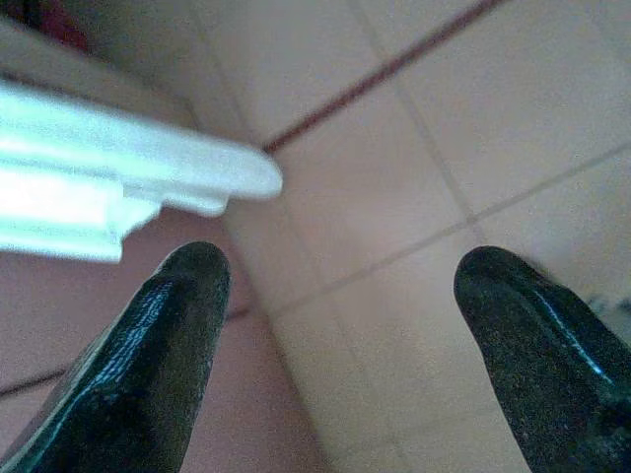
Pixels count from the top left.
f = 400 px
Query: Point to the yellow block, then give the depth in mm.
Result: I can't spot any yellow block.
